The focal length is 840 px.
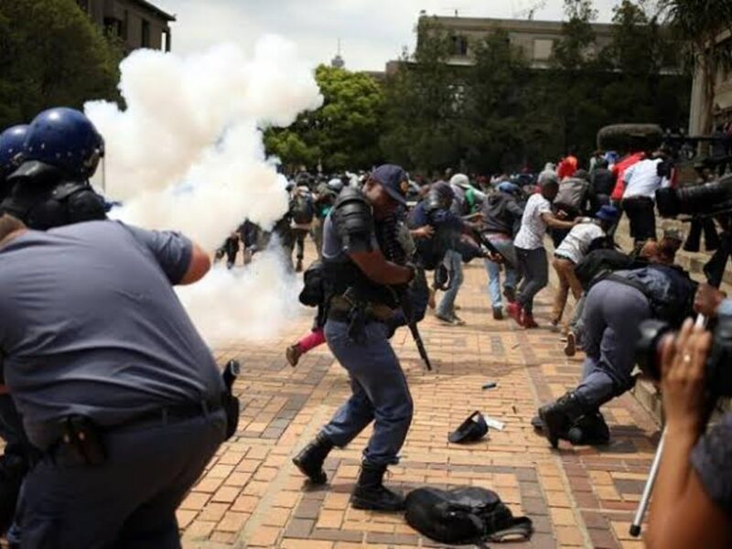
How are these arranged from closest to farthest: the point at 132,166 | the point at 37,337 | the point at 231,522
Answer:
the point at 37,337
the point at 231,522
the point at 132,166

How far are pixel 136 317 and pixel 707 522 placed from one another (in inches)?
57.5

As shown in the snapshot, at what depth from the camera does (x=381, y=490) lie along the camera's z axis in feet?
14.6

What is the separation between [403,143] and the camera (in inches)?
1601

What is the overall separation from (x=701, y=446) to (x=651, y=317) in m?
4.01

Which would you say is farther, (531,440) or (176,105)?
(176,105)

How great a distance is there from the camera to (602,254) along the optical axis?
6.36 meters

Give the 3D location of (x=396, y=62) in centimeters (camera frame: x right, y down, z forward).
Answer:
(159, -1100, 4388)

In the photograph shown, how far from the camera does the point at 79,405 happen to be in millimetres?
2162

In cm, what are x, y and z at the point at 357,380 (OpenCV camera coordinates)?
(-5, 56, 446)

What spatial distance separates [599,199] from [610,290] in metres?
5.71

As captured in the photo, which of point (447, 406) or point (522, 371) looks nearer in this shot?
point (447, 406)

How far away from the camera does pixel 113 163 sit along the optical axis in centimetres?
1114

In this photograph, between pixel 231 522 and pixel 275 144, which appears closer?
pixel 231 522

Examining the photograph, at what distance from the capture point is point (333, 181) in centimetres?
1673

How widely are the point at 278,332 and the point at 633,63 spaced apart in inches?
1172

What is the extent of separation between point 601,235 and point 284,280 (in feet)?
19.2

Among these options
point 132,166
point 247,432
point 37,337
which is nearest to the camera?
point 37,337

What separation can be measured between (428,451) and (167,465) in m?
3.40

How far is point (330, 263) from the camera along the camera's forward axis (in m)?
4.43

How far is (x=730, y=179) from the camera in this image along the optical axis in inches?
122

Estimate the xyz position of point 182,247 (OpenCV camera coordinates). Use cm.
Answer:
(-55, -8, 255)

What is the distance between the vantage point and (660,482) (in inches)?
63.2
